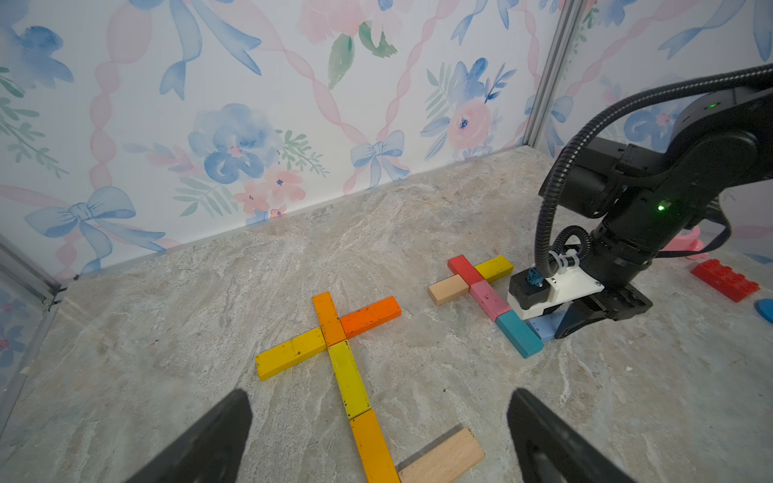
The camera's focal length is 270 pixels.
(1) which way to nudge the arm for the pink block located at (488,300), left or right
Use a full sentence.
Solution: Relative to my fingers, the pink block located at (488,300) is on my right.
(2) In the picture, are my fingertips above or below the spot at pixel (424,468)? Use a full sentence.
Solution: In the picture, the fingertips are above the spot at pixel (424,468).
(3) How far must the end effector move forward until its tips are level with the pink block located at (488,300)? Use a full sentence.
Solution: Measured along the approach axis, the fingertips are short of the pink block located at (488,300) by 0.270 m.
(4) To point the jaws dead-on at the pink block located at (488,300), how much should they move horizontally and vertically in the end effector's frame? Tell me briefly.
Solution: The gripper should go 0.163 m right and 0.170 m down.
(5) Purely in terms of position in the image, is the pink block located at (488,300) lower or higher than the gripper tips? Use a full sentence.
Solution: In the image, the pink block located at (488,300) appears higher than the gripper tips.
